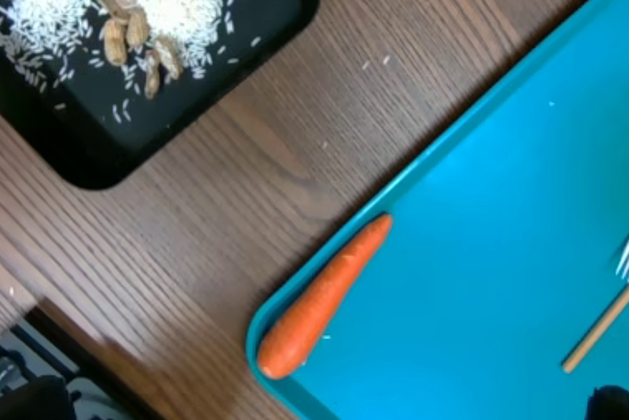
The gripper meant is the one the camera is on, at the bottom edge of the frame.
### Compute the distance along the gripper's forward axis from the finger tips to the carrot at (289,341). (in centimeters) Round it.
22

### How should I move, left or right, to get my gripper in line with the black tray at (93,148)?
left

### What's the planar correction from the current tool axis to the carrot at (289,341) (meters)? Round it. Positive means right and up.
-0.03, -0.16

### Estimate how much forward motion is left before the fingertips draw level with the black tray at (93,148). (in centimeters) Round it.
26

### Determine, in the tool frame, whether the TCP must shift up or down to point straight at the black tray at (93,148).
down

